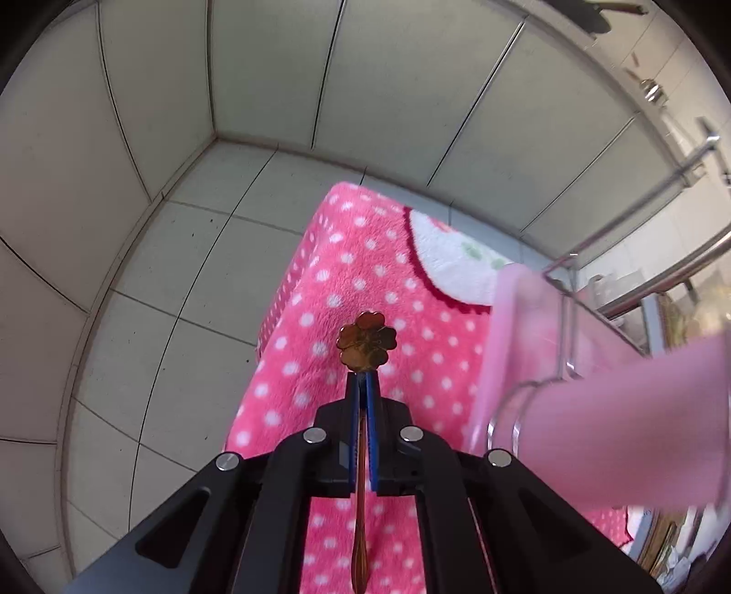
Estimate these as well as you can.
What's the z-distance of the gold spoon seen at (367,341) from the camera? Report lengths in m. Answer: 0.123
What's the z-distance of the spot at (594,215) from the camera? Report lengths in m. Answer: 0.711
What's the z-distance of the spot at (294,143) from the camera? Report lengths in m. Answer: 0.809
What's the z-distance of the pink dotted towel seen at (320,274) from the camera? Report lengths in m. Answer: 0.167
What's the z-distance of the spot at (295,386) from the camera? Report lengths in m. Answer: 0.143
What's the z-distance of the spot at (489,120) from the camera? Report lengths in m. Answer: 0.583
